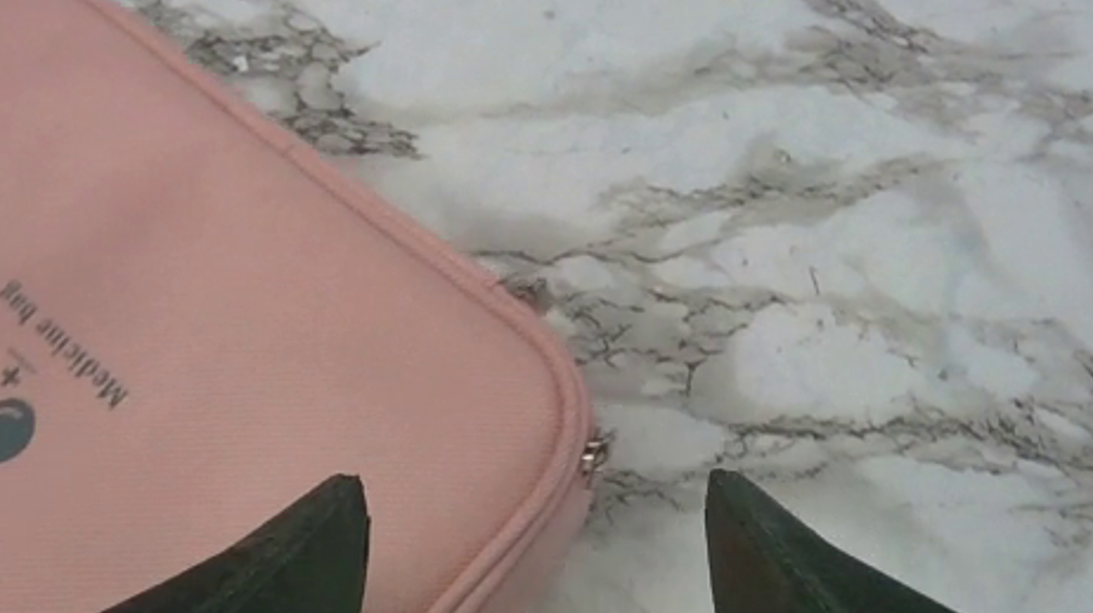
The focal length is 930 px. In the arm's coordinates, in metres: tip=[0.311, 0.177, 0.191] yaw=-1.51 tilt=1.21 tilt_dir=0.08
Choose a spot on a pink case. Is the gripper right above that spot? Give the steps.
Pink case: at (83, 261)
Spot straight below the gripper: (590, 599)
Error right in the picture ≈ -0.133 m
Error up in the picture ≈ 0.084 m
Picture right, in the arm's axes = (cos(yaw), sin(yaw)) = (cos(-1.51), sin(-1.51)) = (0.061, -0.998)
Picture up, in the arm's axes = (-sin(yaw), cos(yaw)) = (0.998, 0.061)
Move = error right × picture right + error up × picture up = -0.133 × (0.061, -0.998) + 0.084 × (0.998, 0.061) = (0.076, 0.138) m
New position = tip + move = (0.311, 0.177) + (0.076, 0.138) = (0.387, 0.315) m
Distance to move = √(0.076² + 0.138²) = 0.158 m
Lined up (within 0.02 m)? 0.158 ≥ 0.02, so no
